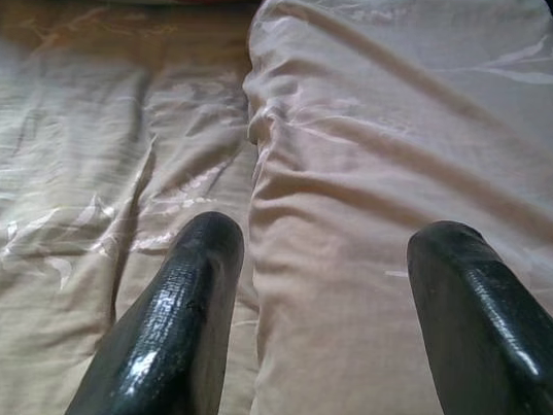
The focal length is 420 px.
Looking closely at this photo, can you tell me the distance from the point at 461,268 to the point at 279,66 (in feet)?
1.294

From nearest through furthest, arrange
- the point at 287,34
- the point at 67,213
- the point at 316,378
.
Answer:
the point at 316,378
the point at 67,213
the point at 287,34

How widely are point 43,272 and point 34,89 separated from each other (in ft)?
0.897

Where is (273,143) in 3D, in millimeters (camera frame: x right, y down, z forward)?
(-2, -56, 370)

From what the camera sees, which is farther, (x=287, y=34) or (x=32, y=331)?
(x=287, y=34)

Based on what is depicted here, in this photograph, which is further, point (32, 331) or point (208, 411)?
point (32, 331)

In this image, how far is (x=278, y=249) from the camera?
1.075 feet

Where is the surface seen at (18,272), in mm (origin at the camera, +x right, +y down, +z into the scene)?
(-240, 61, 394)

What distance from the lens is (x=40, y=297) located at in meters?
0.382

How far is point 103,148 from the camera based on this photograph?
490mm

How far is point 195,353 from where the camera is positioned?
0.060m

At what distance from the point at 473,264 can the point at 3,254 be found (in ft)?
1.447

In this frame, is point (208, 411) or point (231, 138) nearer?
point (208, 411)

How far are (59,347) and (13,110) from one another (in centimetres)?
31.5

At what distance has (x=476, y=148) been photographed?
1.153ft

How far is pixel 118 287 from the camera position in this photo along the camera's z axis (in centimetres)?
39.3

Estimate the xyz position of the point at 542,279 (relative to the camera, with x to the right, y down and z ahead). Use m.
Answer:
(0.185, 0.050, 0.275)

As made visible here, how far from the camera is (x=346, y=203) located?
0.324 meters

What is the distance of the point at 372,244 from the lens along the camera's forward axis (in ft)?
0.983

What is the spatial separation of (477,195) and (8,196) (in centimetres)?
45.5

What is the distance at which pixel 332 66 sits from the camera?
0.433 m

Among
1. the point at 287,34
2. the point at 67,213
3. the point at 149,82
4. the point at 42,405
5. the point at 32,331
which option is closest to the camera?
the point at 42,405

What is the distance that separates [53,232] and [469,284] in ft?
1.410
